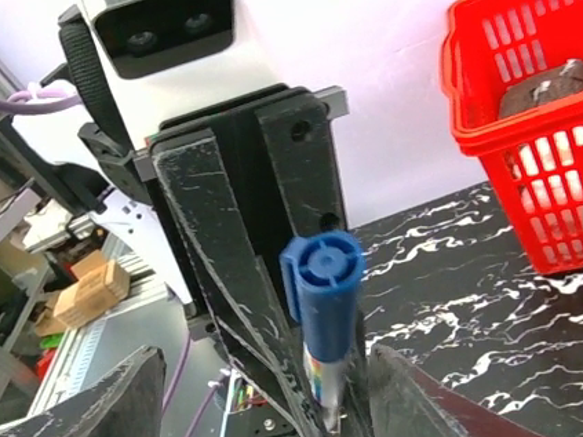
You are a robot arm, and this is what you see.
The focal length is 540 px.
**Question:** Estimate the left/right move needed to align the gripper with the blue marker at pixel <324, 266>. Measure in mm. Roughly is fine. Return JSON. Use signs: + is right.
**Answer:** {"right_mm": 12}

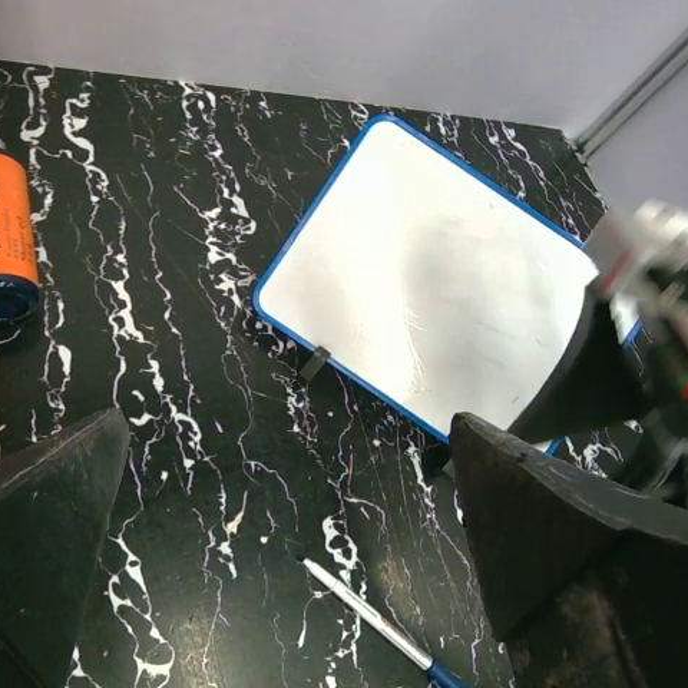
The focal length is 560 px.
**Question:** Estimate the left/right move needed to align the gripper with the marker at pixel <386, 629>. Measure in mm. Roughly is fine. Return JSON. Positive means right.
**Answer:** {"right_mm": 74}

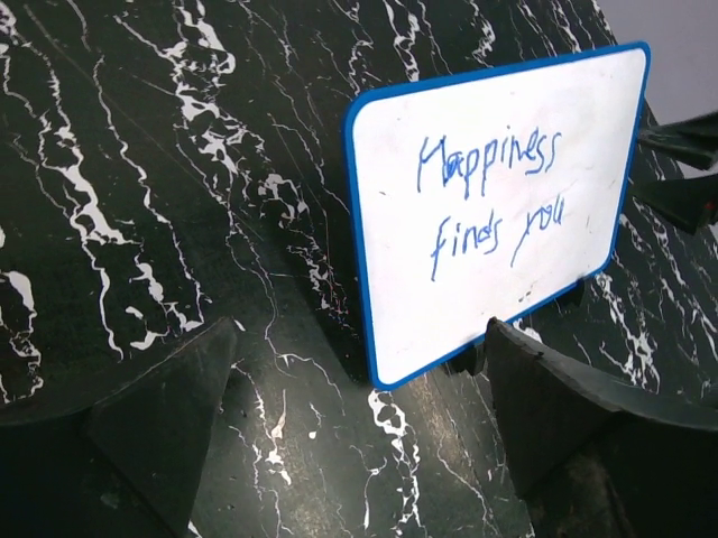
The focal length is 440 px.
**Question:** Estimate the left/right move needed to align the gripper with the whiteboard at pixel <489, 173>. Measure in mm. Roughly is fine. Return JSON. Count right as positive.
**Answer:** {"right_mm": 90}

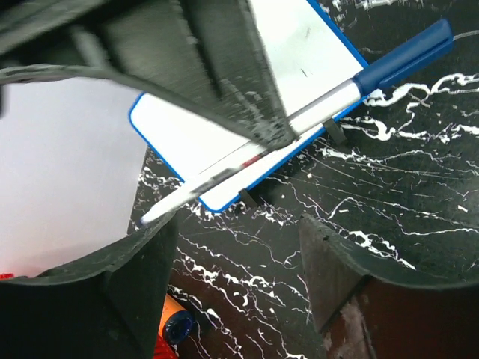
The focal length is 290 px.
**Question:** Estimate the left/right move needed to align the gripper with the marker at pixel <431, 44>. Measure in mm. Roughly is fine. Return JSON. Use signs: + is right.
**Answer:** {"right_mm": 78}

